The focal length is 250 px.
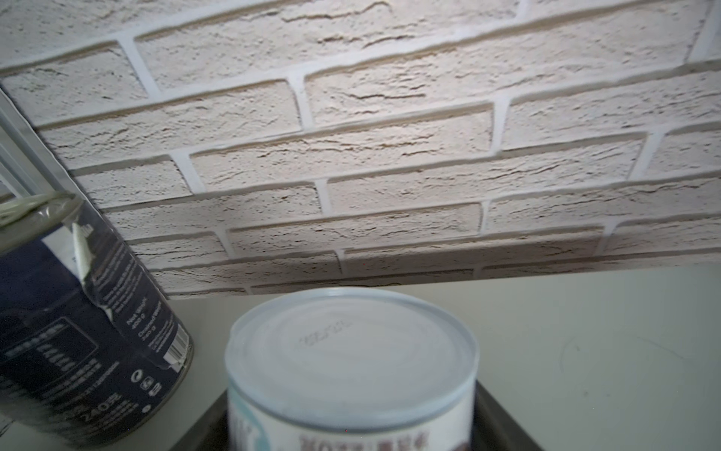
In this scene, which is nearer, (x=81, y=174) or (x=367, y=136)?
(x=367, y=136)

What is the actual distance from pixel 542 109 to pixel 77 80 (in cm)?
42.5

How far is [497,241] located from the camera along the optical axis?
0.307 meters

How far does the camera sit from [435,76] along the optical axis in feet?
0.707

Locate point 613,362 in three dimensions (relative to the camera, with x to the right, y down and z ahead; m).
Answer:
(0.130, 0.060, 0.127)

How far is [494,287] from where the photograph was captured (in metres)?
0.173

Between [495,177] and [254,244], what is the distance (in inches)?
11.58

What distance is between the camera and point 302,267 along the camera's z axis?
35.1 centimetres

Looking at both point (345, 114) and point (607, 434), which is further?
point (345, 114)

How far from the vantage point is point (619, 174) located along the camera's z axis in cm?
25.2

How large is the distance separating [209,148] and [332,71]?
14.8 centimetres

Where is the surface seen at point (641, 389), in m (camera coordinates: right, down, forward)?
(0.133, 0.066, 0.117)

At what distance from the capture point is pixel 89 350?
116 millimetres

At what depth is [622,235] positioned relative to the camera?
0.290m

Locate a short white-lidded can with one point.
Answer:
[351,367]

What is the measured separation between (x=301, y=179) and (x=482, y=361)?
0.225 meters

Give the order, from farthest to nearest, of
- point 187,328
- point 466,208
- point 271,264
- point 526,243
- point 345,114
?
point 271,264 > point 526,243 > point 466,208 > point 345,114 > point 187,328

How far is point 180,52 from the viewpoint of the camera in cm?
21.9
